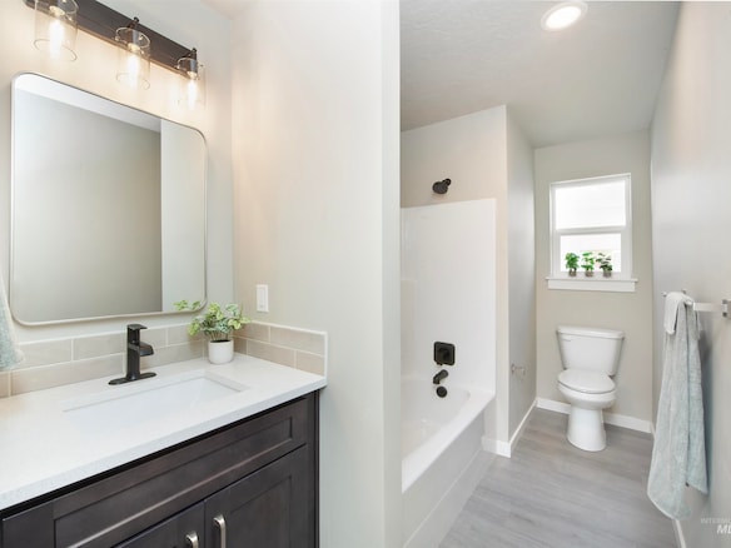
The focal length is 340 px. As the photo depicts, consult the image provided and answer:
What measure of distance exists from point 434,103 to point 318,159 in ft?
4.78

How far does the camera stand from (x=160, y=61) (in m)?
1.40

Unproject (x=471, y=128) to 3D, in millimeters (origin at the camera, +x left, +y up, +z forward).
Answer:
(-788, 1090, 2524)

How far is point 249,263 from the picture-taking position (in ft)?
5.21

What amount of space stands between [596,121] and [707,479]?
8.23 feet

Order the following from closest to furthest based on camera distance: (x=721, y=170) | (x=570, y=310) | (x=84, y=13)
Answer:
(x=721, y=170) < (x=84, y=13) < (x=570, y=310)

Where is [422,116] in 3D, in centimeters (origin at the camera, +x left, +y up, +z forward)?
(-43, 120, 257)

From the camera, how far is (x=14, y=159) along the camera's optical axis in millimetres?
1066

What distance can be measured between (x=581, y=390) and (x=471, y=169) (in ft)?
5.84

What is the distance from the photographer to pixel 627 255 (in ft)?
9.50

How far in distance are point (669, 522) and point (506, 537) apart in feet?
2.95

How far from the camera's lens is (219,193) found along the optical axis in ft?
5.36

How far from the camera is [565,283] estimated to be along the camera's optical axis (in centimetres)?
309

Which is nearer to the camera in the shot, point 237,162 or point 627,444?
point 237,162

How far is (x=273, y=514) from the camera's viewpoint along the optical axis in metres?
1.09

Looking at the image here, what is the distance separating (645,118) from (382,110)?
257cm

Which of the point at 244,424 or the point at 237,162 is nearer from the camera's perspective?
the point at 244,424

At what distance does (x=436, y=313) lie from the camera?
105 inches

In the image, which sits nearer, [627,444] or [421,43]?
[421,43]

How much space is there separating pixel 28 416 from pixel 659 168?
331 centimetres

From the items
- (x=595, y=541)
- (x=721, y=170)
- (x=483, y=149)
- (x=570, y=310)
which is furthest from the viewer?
(x=570, y=310)

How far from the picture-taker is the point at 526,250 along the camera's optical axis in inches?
112

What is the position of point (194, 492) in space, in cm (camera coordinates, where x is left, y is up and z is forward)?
(46, -59, 90)
